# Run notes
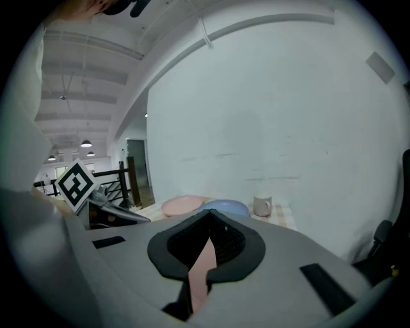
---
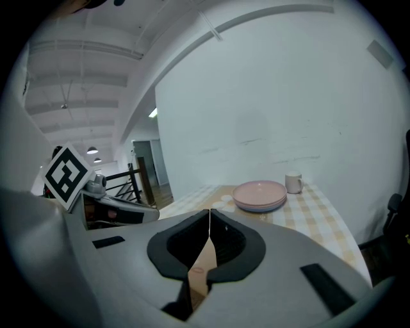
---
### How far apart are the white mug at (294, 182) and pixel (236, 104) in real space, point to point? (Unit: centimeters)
roughly 55.6 cm

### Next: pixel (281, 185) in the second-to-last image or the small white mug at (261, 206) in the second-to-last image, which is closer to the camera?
The small white mug at (261, 206) in the second-to-last image is closest.

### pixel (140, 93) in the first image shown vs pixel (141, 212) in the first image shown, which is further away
It's pixel (140, 93) in the first image shown.

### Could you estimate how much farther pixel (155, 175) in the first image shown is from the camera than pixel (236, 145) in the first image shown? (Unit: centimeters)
Around 50.9 cm, I think.

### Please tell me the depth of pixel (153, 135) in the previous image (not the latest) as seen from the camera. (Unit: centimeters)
About 100.8 cm.

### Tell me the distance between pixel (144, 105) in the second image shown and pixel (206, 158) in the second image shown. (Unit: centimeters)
They're about 168.7 cm apart.

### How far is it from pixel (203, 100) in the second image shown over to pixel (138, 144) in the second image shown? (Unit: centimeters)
It comes to 446.1 cm.

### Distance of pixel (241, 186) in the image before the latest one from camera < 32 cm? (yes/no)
No

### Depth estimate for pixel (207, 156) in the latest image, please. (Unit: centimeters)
About 76.9 cm.

